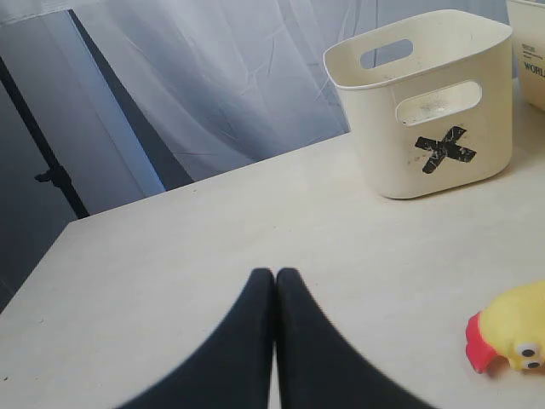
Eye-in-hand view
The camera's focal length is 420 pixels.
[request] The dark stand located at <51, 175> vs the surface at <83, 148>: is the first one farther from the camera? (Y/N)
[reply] N
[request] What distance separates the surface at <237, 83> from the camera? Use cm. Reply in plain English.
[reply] Relative to the camera, the surface at <237, 83> sits at a depth of 82.1 cm.
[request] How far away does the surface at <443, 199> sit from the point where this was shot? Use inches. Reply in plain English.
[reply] The depth of the surface at <443, 199> is 17.8 in.
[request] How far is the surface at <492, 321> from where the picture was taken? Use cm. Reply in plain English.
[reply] The surface at <492, 321> has a depth from the camera of 28.1 cm.
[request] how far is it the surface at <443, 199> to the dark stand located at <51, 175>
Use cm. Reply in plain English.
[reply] Measured in 3D, the distance from the surface at <443, 199> to the dark stand located at <51, 175> is 70.2 cm.
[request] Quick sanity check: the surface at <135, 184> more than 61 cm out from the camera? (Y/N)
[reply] Y
